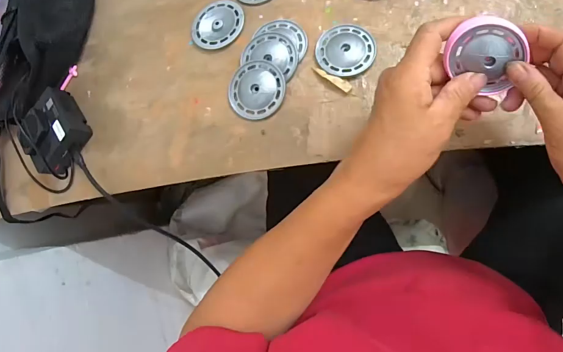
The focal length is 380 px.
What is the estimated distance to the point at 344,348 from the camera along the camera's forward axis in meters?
0.26

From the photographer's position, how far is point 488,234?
519mm

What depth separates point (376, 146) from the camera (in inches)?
9.58

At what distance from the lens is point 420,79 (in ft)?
0.73

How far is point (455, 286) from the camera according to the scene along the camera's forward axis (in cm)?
33.7

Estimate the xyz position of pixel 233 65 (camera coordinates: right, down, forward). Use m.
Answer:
(-0.053, -0.113, 0.374)

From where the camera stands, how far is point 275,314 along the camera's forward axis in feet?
0.92

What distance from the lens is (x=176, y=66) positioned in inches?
15.28

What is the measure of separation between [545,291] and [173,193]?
96.6 cm

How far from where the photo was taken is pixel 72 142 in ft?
1.27

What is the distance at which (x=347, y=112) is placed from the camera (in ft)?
1.14

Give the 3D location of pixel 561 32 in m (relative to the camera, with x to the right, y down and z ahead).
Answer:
(0.183, -0.108, 0.191)

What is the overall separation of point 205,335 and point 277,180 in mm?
266

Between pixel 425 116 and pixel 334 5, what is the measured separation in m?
0.20

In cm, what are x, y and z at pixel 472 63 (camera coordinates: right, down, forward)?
(13.3, -8.6, 23.8)
